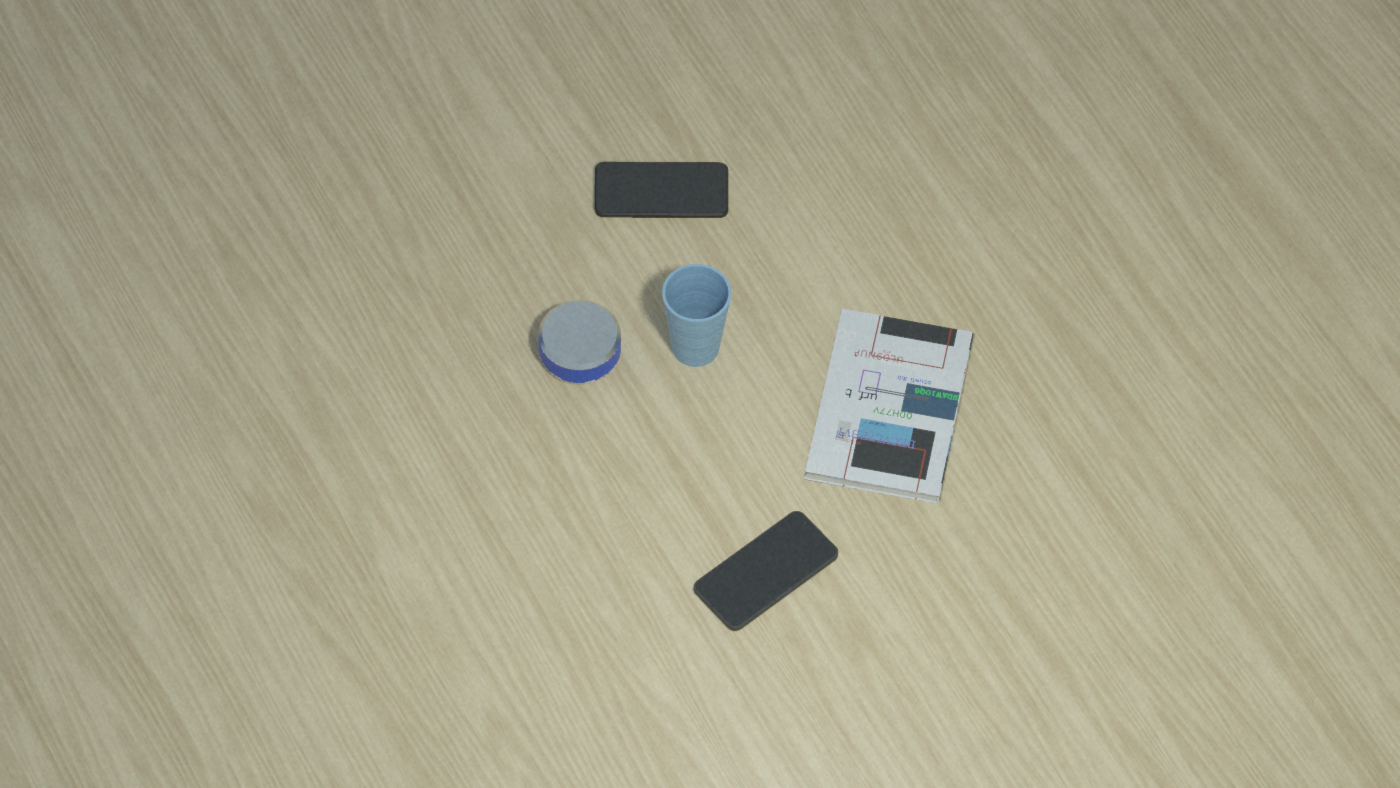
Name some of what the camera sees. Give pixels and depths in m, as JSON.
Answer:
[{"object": "phone", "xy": [661, 190], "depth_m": 4.883}]

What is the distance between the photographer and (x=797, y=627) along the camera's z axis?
4.615 metres

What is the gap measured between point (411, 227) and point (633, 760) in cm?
67.1

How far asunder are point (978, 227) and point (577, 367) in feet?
1.523

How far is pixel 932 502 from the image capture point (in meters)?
4.693

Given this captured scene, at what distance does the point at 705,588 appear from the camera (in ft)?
15.183

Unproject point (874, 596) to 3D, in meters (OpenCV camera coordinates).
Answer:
(0.175, 0.203, 4.635)

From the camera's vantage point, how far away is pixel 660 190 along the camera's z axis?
4.883m

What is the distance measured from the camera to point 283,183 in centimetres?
489.2

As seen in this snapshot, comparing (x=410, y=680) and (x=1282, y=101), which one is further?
(x=1282, y=101)

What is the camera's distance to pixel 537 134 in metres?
4.930

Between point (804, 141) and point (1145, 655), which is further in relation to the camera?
point (804, 141)

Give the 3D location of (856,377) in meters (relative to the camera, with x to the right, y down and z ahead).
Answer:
(0.161, -0.017, 4.753)

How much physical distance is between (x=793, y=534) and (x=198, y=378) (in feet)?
2.091

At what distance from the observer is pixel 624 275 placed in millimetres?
4836

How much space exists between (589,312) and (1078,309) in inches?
20.08

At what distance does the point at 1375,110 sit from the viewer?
496.0cm
